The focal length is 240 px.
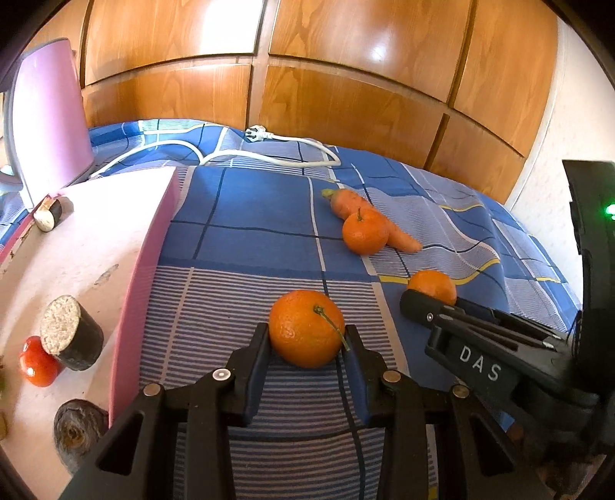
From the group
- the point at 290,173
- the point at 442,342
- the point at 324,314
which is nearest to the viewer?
the point at 442,342

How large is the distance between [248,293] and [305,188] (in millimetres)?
149

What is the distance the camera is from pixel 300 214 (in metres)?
0.217

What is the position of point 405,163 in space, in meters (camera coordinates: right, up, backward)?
(0.216, 0.225, -0.443)

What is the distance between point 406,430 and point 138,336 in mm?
123

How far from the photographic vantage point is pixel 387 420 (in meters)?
0.062

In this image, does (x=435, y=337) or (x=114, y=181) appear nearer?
(x=435, y=337)

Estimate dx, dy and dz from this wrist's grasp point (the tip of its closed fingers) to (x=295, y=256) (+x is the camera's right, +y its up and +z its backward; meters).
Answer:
(-0.008, 0.043, -0.047)

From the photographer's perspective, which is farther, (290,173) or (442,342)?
(290,173)

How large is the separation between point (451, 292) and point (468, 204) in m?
0.299

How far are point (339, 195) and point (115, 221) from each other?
214 millimetres

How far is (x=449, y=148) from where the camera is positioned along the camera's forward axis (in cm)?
41.4

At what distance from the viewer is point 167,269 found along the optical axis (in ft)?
0.469

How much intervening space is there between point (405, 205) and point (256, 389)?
0.905 feet

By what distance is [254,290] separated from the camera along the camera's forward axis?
0.484ft

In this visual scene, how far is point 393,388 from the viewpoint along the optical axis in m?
0.068

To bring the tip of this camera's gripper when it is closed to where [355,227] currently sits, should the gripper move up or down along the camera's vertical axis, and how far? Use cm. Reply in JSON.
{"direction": "up", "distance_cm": 6.6}

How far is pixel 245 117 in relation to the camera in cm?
34.8

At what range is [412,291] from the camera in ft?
0.489

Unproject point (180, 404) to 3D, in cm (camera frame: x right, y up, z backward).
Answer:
(-4.3, -4.6, -6.2)

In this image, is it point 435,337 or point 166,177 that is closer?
point 435,337

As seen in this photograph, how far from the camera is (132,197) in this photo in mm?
178

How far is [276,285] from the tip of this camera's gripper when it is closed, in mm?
39

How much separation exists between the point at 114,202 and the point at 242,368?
220mm

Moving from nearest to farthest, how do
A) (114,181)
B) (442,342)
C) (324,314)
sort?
(442,342), (324,314), (114,181)

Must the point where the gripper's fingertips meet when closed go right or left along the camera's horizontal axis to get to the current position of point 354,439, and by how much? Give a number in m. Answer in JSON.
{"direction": "right", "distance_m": 0.024}

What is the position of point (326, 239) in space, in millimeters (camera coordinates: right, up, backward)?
(18, 25, -201)
